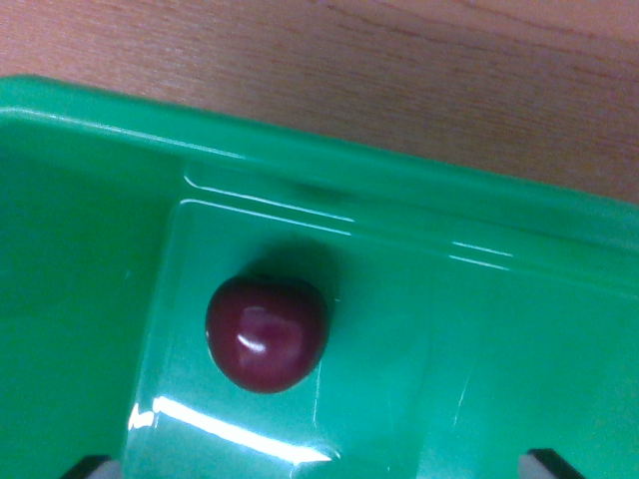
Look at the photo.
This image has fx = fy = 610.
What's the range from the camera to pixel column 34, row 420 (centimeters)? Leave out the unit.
22.8
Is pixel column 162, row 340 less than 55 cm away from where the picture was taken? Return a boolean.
true
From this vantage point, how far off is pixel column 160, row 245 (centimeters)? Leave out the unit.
29.2
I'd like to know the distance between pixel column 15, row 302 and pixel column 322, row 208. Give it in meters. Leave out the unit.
0.137
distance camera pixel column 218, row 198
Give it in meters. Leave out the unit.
0.291
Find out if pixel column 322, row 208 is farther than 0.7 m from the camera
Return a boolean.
false
